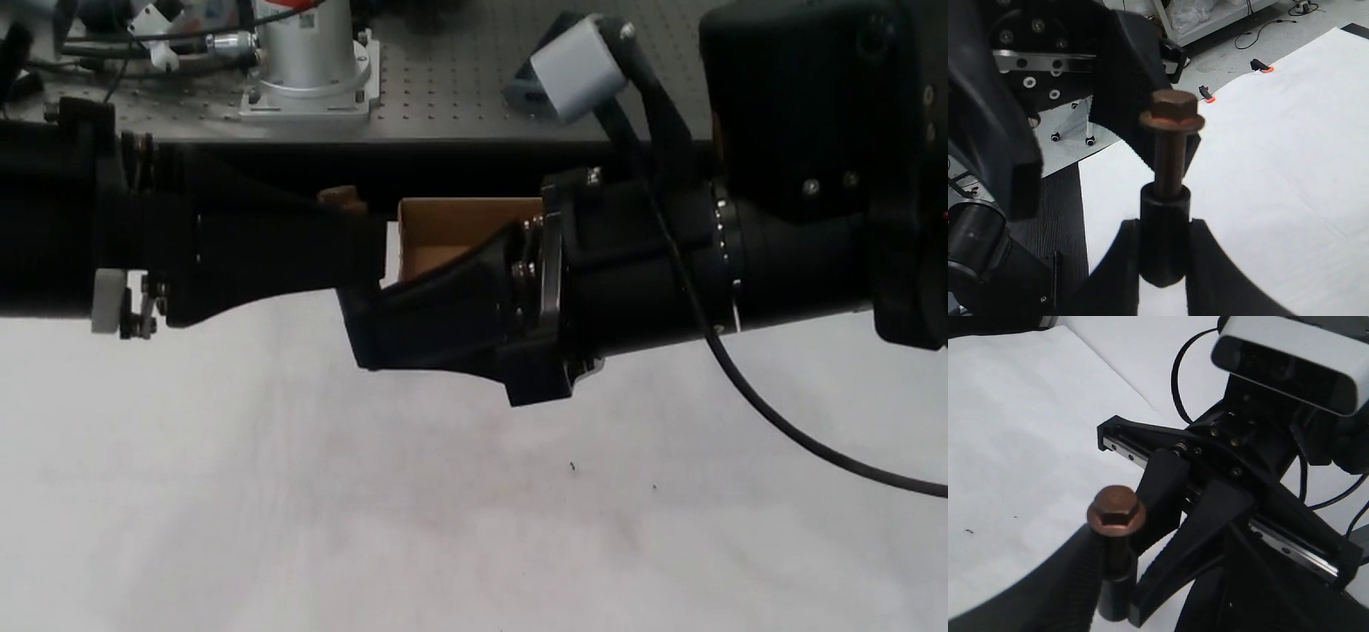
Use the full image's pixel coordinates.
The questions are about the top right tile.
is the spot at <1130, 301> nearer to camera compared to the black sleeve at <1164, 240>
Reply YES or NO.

YES.

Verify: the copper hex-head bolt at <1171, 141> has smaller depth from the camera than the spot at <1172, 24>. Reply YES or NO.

YES.

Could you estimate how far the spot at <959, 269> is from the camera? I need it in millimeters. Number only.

352

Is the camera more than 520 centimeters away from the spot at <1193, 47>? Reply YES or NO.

NO.

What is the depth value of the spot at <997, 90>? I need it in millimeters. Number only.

89

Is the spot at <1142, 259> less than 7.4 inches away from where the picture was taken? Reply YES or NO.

YES.

